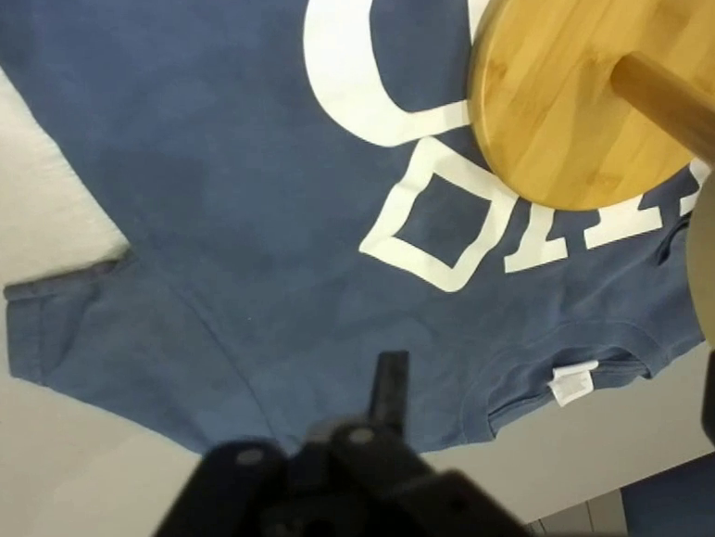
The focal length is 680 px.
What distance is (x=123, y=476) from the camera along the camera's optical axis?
1.479ft

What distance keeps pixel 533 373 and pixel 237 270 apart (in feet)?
0.748

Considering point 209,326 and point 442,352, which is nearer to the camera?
point 209,326

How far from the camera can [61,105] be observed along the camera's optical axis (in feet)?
0.987

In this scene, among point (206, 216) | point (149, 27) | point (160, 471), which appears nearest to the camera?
point (149, 27)

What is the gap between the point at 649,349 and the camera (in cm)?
47.9

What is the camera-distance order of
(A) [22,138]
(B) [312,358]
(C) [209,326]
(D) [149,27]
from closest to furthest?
(D) [149,27]
(A) [22,138]
(C) [209,326]
(B) [312,358]

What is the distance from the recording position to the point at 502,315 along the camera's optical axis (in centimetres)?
43.4

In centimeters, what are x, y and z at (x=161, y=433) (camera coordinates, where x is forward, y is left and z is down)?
(43.0, 12.0, 10.2)

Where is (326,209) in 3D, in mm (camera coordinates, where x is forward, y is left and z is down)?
(358, 15, -31)

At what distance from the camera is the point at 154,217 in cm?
34.1

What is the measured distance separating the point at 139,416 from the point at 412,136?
0.232 metres

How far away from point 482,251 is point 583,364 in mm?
140

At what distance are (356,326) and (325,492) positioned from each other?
29.9cm

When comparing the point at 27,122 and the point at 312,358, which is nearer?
the point at 27,122

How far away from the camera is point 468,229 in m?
0.385

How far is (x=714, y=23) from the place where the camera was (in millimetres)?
324

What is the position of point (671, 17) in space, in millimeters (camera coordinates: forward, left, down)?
(318, -151, -121)

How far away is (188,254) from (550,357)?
25.8 cm

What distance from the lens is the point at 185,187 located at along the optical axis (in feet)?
1.098

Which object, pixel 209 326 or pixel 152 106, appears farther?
pixel 209 326

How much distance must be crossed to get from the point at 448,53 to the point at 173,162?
137 mm

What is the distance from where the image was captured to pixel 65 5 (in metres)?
0.279
